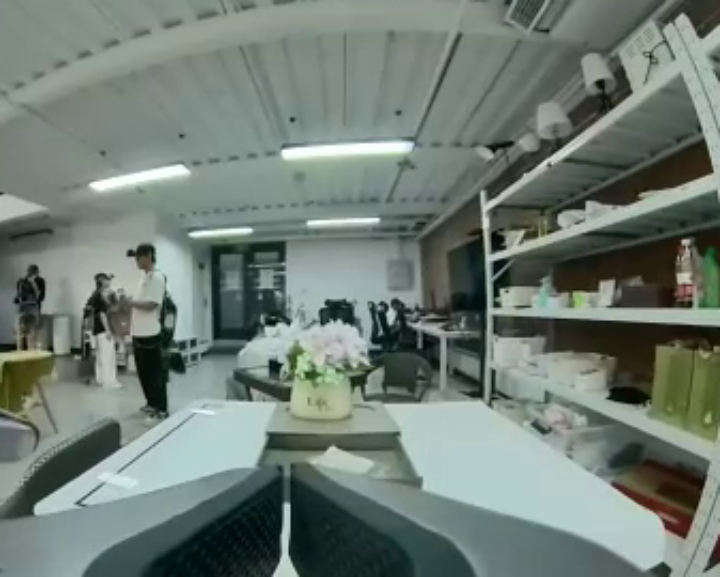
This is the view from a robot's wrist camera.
Input: Quick one: depth of the spot at x=454, y=223?
Output: 5.04 metres
Input: Which of the spot at x=342, y=240 and the spot at x=261, y=24 is at the front, depth-wise?
Output: The spot at x=261, y=24
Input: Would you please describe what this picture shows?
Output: It shows an indoor workspace with a pot of pale flowers on a white table, stocked shelves on the right, and a few people standing in the background on the left.
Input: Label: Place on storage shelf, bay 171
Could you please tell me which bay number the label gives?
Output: Bay 171
Input: Checking: how far is the package located at x=338, y=458 from my camera right now?
Output: 0.50 metres
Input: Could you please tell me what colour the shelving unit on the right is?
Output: White
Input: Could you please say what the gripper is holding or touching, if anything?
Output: The gripper does not appear to be holding anything.
